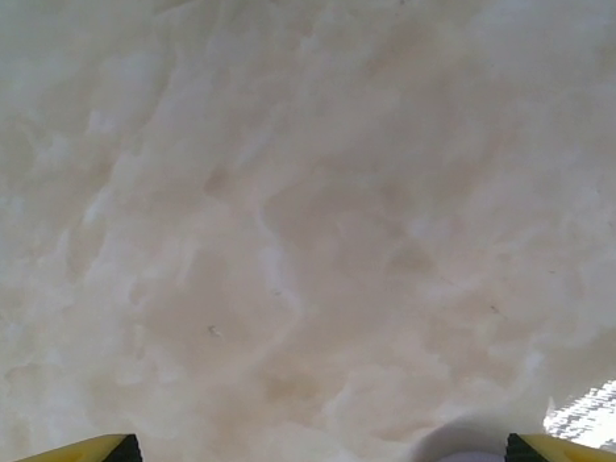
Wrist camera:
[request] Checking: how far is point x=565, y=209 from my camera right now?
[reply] 17 cm.
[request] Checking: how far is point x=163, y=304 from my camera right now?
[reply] 21 cm.
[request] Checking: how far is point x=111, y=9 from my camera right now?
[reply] 21 cm.
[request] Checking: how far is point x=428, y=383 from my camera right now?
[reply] 19 cm.
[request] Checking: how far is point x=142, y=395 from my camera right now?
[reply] 21 cm.
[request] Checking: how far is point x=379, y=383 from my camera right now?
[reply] 19 cm.
